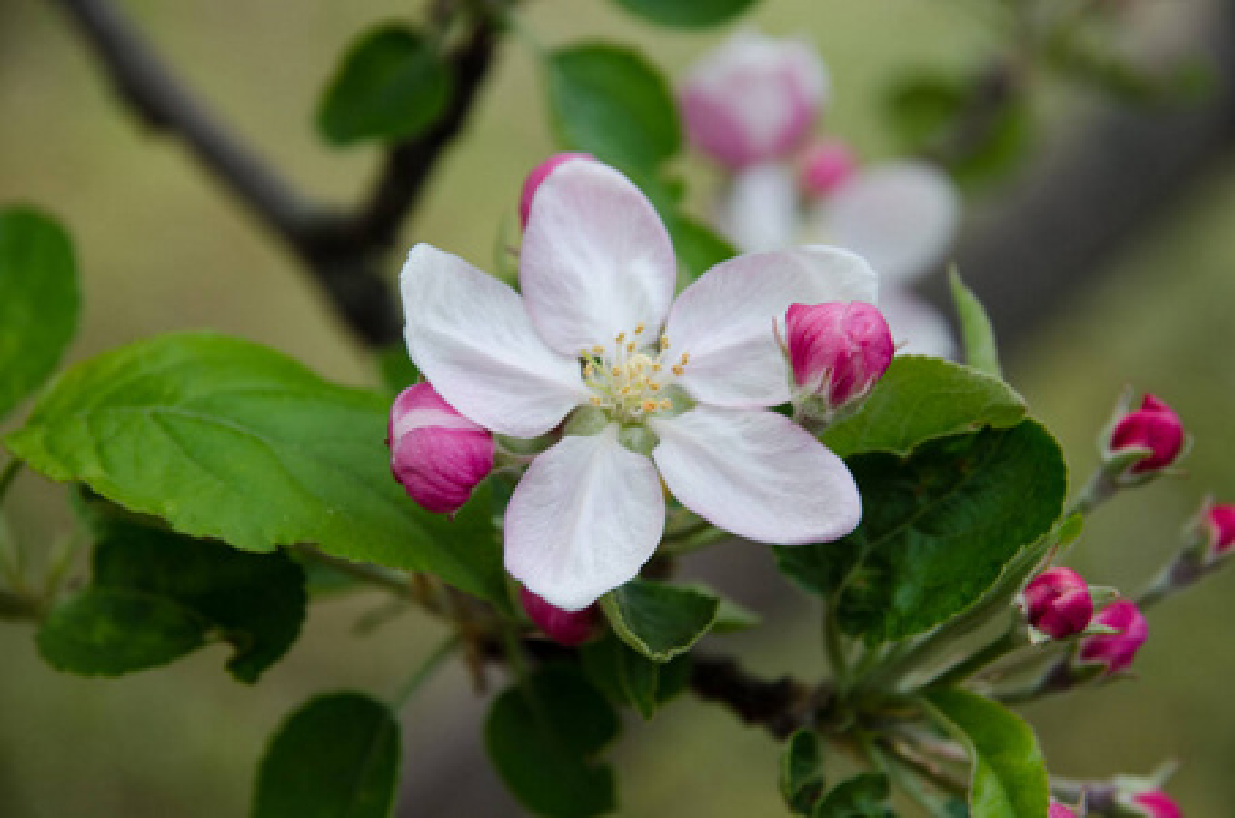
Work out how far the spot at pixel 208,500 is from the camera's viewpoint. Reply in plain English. 17.2 centimeters.
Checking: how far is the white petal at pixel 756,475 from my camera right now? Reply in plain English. I'd say 16.8 centimeters.
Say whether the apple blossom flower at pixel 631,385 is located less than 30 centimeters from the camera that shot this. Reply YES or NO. YES.
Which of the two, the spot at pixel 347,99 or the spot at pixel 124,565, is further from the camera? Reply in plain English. The spot at pixel 347,99 sits farther back.
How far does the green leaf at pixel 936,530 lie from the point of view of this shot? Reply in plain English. Roughly 18.3 centimeters.
